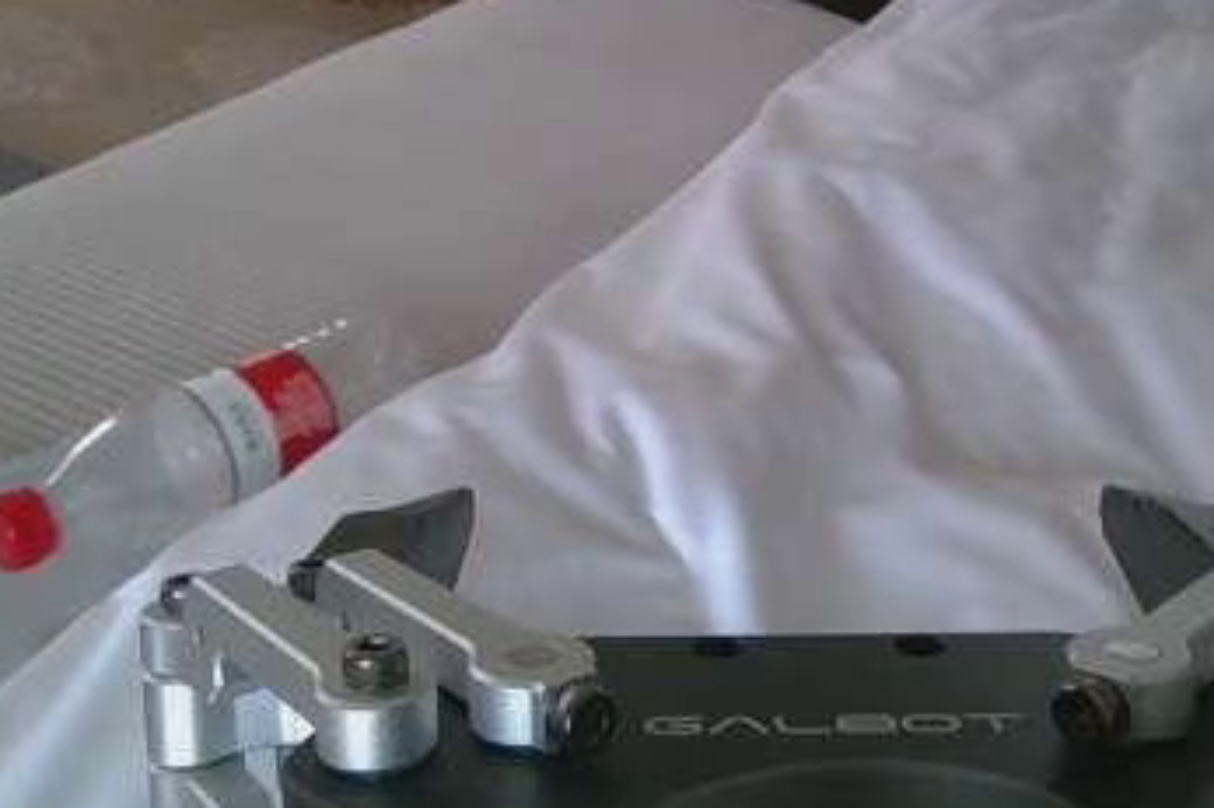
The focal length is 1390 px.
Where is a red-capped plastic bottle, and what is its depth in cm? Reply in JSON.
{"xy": [208, 442], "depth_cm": 59.4}
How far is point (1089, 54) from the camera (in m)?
1.09
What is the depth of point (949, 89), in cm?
92.6
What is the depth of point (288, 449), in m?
0.61
